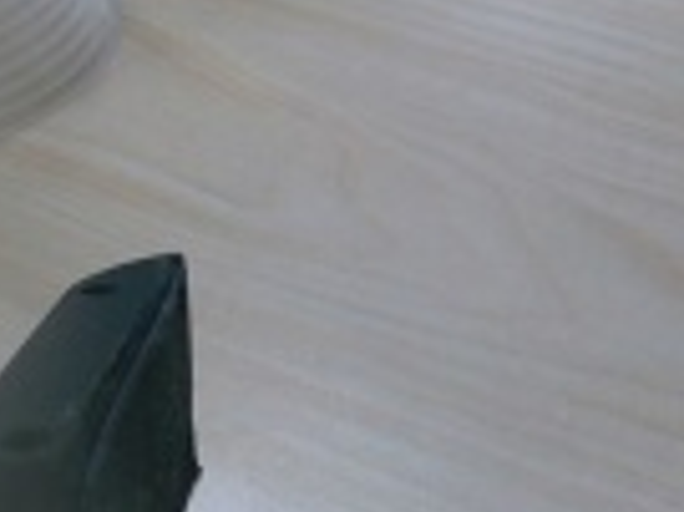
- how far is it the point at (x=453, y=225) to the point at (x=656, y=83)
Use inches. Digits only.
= 2.2
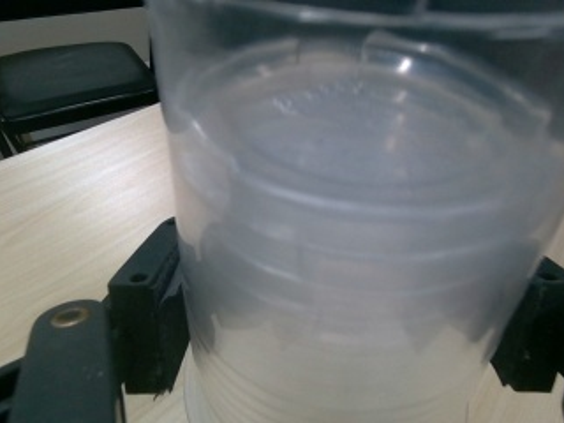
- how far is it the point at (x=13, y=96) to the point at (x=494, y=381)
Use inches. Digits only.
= 42.9
